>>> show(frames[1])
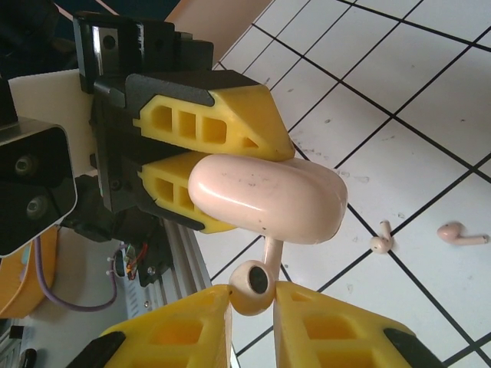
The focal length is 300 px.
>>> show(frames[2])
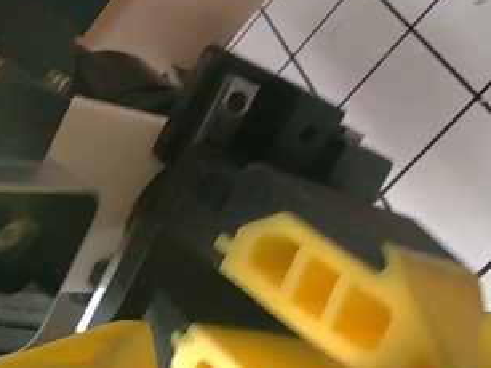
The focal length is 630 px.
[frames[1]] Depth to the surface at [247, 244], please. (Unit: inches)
15.2
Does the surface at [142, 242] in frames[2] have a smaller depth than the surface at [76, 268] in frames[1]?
Yes
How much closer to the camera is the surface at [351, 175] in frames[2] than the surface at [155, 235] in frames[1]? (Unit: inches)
12.7
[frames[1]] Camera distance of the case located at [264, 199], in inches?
3.4
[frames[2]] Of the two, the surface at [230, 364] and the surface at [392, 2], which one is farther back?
surface at [392, 2]
